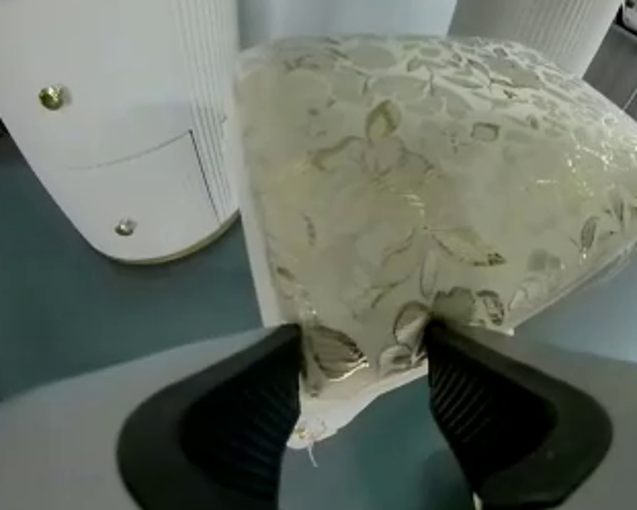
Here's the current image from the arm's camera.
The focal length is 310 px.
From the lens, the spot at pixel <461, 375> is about 0.080 m away.
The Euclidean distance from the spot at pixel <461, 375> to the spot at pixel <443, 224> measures 0.050 m.
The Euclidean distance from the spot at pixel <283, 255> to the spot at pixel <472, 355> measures 0.065 m.
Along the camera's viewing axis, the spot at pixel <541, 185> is 0.103 m out.
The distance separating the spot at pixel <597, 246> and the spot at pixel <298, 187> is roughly 0.122 m.
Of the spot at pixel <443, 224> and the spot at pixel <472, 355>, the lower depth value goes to the spot at pixel <472, 355>.
